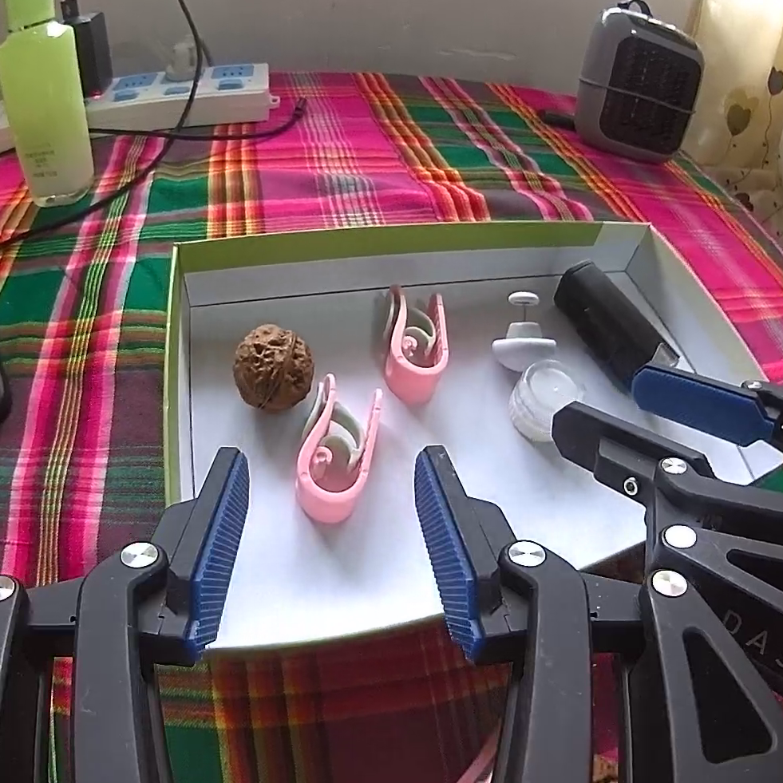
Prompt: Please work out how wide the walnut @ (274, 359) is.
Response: Approximately 27 millimeters.

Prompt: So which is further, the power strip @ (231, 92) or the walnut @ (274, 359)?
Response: The power strip.

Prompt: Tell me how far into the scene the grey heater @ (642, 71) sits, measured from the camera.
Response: Approximately 303 millimeters.

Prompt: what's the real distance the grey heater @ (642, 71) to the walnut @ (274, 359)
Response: Approximately 384 millimeters.

